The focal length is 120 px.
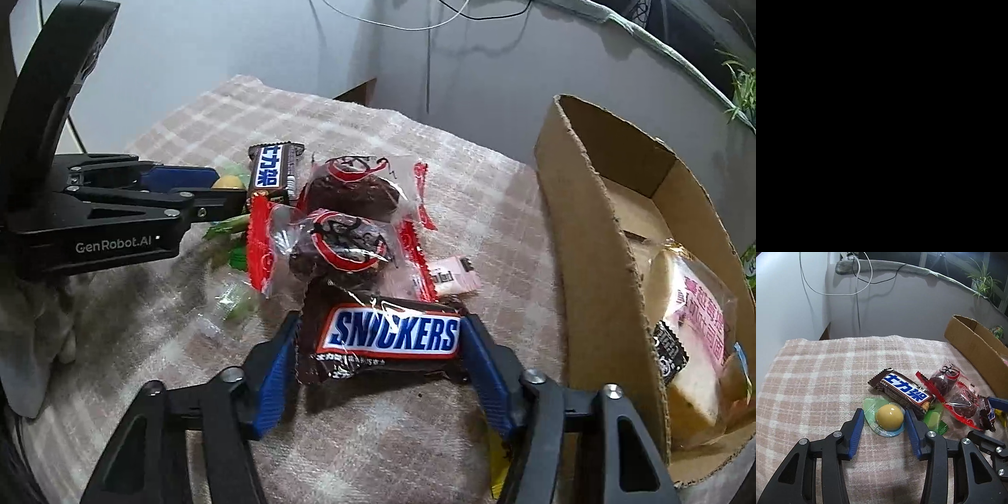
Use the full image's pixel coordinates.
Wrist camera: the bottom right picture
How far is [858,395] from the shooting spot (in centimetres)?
13.2

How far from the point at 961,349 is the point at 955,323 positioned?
0.192 feet

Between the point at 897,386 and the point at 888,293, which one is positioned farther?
the point at 888,293

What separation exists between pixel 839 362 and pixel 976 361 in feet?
0.813

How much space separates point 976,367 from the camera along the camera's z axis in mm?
184

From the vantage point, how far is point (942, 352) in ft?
0.675

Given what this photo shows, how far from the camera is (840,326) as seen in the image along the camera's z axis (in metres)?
0.556

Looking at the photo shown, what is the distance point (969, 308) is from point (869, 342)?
2.338 ft

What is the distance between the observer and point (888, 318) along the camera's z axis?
55.1 cm

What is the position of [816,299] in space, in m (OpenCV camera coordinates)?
(-0.240, -0.284, 0.315)

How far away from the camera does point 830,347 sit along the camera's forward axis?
18.1 centimetres

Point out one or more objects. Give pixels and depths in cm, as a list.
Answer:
- round yellow jelly cup [889,416]: 10.4 cm

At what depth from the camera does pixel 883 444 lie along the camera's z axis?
0.099 meters

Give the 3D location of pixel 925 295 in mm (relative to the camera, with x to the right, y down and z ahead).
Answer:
(212, -406, 455)

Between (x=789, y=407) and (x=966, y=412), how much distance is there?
19.8 cm

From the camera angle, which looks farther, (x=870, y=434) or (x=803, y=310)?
(x=803, y=310)

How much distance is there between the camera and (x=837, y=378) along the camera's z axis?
14.3cm

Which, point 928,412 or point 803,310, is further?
point 803,310
